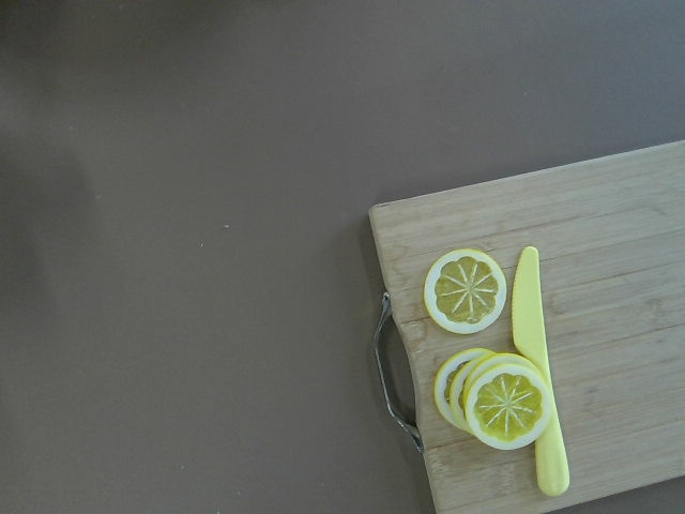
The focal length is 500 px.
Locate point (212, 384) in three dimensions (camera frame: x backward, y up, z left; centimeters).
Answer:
(-34.8, -8.7, 9.1)

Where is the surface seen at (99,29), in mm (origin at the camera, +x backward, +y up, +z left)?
(-347, 161, 171)

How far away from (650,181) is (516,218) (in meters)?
0.103

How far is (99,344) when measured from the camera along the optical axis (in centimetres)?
34.3

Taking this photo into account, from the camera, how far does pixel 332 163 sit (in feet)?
1.170

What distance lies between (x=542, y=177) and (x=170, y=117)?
264 millimetres

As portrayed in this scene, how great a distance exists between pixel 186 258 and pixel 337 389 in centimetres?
14.1

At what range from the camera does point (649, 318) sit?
0.352m

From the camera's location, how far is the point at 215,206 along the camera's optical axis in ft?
1.149

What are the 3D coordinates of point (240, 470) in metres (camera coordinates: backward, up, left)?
(-0.348, -0.147, 0.072)

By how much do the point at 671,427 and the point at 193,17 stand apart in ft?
1.467

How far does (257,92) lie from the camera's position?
35.4cm

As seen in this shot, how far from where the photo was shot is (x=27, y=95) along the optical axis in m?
0.343

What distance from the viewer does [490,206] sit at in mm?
347

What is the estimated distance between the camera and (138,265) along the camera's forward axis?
34.6cm

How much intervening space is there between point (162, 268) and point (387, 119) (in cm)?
19.2

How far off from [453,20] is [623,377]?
28.4 cm

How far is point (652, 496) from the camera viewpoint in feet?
1.206
